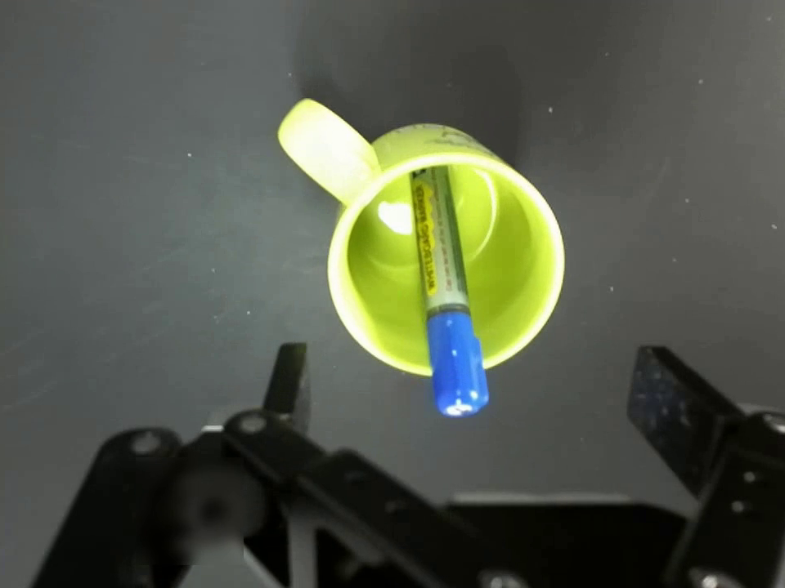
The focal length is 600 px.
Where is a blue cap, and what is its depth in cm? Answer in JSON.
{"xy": [458, 370], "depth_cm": 22.0}
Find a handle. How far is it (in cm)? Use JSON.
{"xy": [327, 148], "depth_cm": 23.0}
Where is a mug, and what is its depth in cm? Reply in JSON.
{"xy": [505, 217], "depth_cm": 28.3}
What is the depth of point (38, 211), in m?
0.31
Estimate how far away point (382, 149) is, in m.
0.26
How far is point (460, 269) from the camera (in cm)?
24.7
